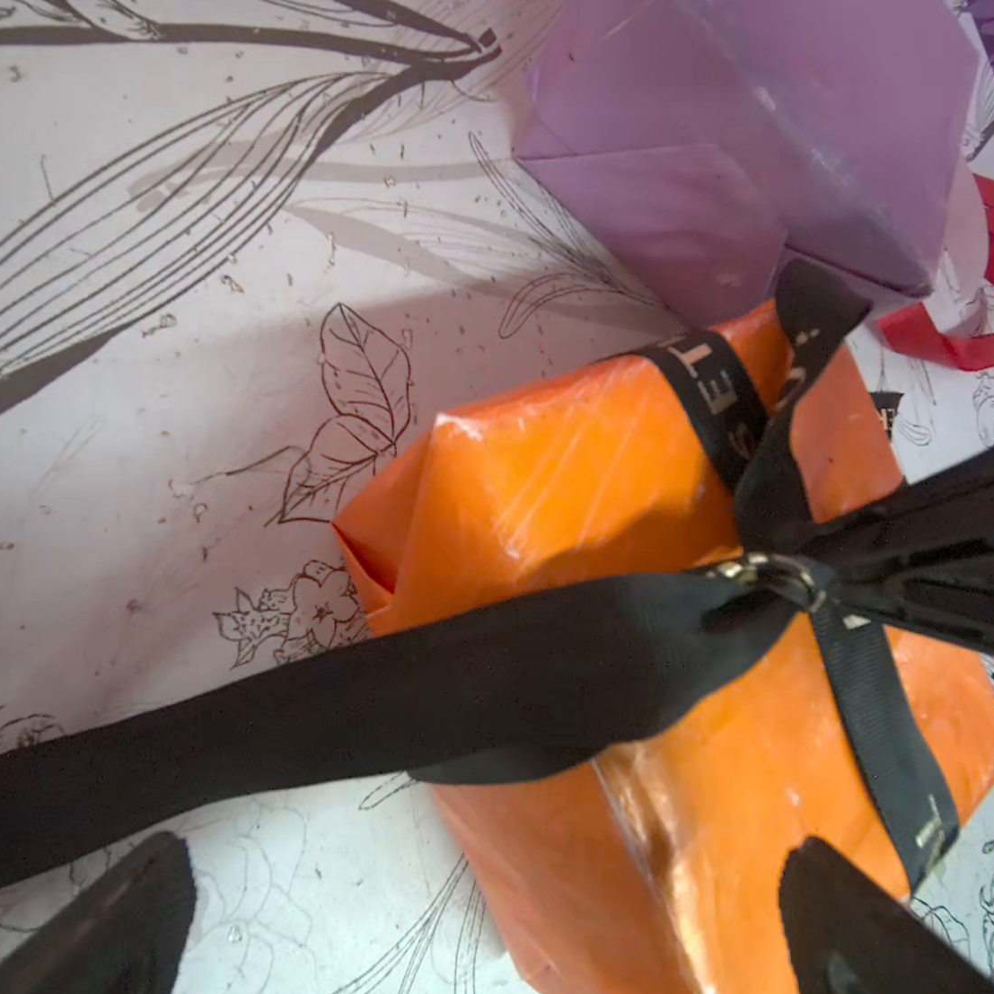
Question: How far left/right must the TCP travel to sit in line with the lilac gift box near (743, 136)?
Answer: Right 7.6 cm

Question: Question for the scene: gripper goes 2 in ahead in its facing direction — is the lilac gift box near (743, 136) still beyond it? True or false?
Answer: True

